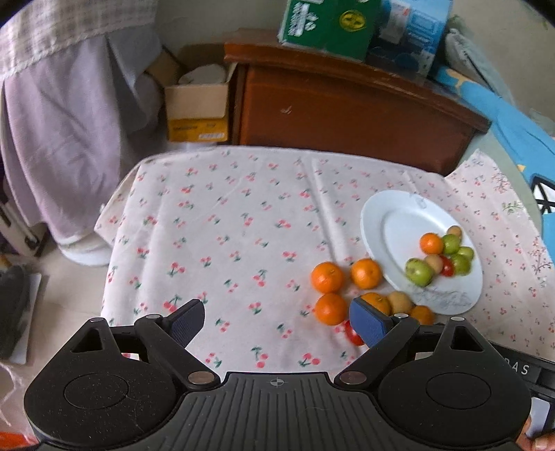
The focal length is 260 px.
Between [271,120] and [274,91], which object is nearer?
[274,91]

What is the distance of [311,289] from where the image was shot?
0.25 metres

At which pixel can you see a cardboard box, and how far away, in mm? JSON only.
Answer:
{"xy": [197, 103], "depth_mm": 427}

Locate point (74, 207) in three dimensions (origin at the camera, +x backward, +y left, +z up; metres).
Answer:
(-0.401, 0.410, 0.065)

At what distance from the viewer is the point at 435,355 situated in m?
0.06

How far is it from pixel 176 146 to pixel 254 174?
264mm

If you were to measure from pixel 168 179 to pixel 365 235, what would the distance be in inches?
10.08

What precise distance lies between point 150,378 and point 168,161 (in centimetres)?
34.1

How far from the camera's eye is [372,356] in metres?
0.07

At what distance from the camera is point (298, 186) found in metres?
0.34

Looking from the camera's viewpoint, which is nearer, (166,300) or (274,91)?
(166,300)

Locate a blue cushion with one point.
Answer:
(513, 138)

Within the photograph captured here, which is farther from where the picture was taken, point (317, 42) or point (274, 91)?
point (274, 91)

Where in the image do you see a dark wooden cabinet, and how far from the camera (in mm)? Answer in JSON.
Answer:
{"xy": [347, 115], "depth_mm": 354}

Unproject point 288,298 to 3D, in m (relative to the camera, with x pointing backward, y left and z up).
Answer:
(-0.238, -0.010, -0.055)

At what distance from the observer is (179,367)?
6.4 centimetres

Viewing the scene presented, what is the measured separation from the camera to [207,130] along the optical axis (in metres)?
0.49

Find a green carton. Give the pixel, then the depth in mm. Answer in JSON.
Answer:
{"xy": [330, 27], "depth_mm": 240}

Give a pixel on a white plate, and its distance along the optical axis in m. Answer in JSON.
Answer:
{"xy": [398, 222], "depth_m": 0.328}

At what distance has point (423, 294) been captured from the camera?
25.0cm

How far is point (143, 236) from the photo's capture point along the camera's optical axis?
250 millimetres

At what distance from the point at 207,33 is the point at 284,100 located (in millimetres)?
459
